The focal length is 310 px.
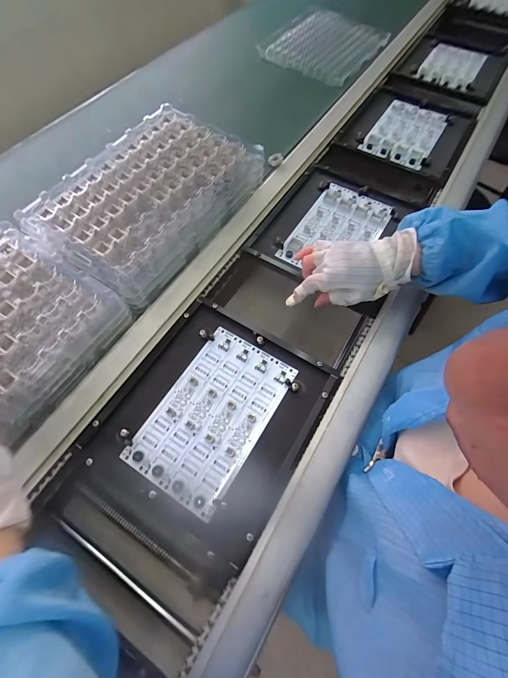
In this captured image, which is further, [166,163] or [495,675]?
[166,163]

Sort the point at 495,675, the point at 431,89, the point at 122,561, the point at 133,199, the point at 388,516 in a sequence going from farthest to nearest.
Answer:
the point at 431,89, the point at 133,199, the point at 122,561, the point at 388,516, the point at 495,675

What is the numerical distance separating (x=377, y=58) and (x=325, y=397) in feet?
3.155

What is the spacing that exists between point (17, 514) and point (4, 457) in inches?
2.24

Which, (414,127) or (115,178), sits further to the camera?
(414,127)

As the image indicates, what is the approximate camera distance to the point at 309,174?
1.974 ft

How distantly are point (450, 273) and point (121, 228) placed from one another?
17.83 inches

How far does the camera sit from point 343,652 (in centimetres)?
21.6

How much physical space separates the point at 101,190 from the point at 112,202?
0.114 feet

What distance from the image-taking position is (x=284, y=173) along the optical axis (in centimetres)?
61.4

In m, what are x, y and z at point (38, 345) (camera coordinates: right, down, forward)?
(-0.260, 0.008, 0.379)

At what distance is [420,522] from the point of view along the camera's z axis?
232 mm

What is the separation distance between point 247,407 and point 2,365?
0.289 m

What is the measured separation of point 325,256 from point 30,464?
44.3 cm

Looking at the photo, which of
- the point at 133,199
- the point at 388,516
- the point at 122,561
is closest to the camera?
the point at 388,516

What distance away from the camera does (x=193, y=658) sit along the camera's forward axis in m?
0.304

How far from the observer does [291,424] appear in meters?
0.439

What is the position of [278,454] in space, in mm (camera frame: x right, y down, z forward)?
(34, 158, 432)

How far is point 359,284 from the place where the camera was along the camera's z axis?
1.333 feet

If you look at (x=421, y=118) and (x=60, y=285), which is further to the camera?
(x=421, y=118)

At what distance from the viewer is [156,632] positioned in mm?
385

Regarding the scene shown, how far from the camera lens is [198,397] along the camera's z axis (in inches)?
16.24

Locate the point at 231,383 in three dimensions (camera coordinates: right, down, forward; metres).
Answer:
(-0.030, 0.059, 0.421)
